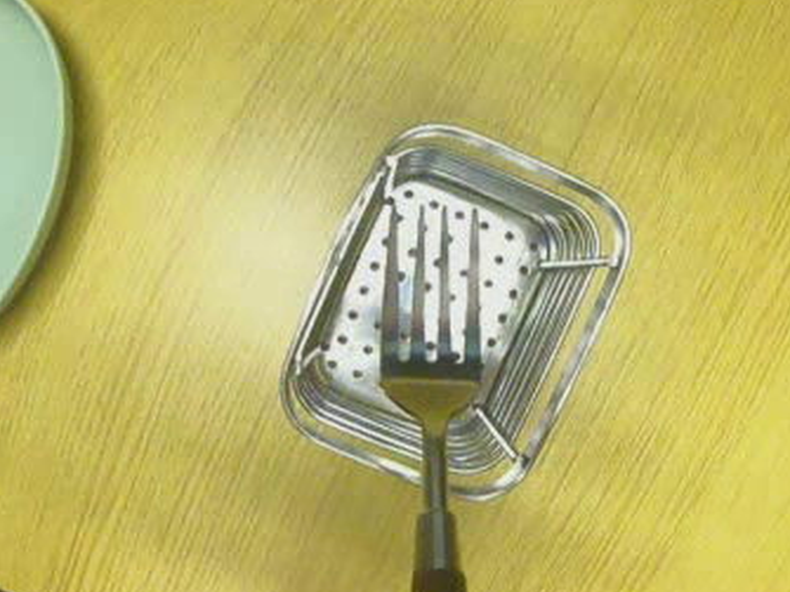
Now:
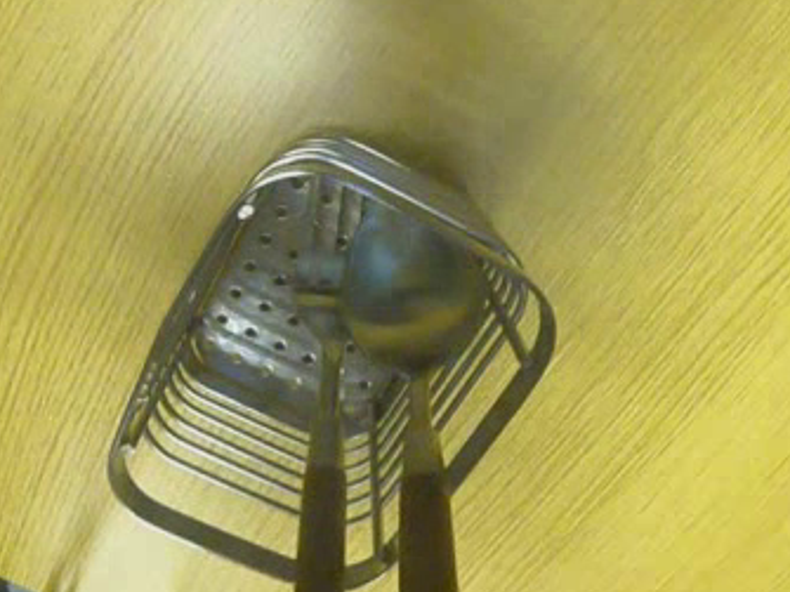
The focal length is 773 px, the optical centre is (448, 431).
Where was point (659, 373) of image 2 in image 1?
[720, 365]
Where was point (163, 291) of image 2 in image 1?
[282, 337]
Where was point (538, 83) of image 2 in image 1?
[570, 132]
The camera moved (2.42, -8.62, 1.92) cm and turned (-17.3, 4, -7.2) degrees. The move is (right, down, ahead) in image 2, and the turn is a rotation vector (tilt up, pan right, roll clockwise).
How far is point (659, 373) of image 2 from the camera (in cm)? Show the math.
Match in image 1: (720, 365)
Lens distortion: too large to triangulate
Depth by eye ≈ 27.8 cm
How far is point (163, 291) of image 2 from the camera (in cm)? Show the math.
Match in image 1: (282, 337)
Lens distortion: too large to triangulate
Depth by eye ≈ 24.7 cm
